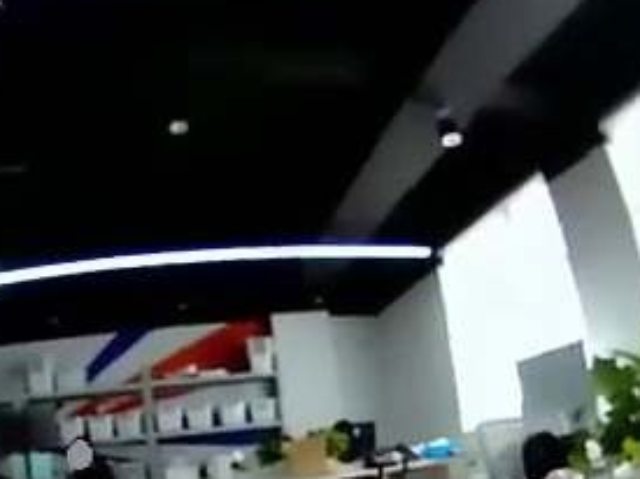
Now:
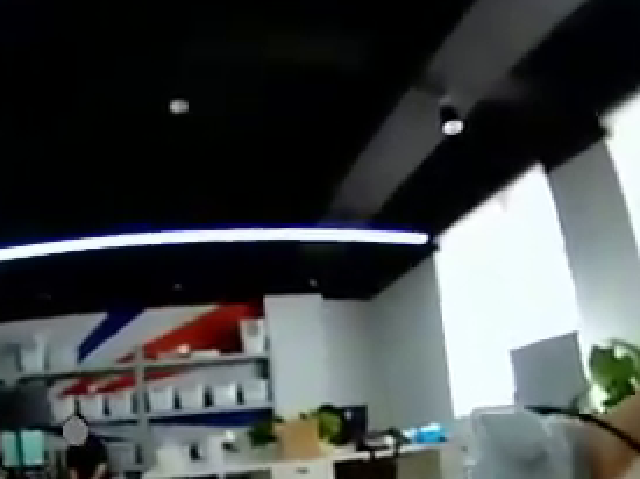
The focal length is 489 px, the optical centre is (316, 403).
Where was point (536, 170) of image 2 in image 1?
[537, 180]
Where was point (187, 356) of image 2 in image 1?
[195, 376]
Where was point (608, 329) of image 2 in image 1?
[610, 338]
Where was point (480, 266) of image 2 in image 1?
[485, 277]
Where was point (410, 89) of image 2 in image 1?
[407, 102]
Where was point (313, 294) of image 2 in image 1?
[319, 311]
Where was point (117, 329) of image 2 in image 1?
[125, 349]
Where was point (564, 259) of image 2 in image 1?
[568, 268]
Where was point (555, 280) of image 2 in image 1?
[559, 289]
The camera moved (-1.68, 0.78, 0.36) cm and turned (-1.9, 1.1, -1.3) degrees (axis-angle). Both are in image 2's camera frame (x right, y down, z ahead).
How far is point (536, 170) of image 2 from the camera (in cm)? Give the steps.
Match in image 1: (537, 180)
Lens distortion: too large to triangulate
Depth ≈ 287.3 cm
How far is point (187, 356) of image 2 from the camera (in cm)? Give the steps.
Match in image 1: (195, 376)
Lens distortion: small
Without the rotation = (195, 376) rotated by (1.9, -1.1, 1.3) degrees = (186, 357)
Disparity in x = 186 - 187 = -1 px, too small to triangulate
Depth ≈ 488.1 cm
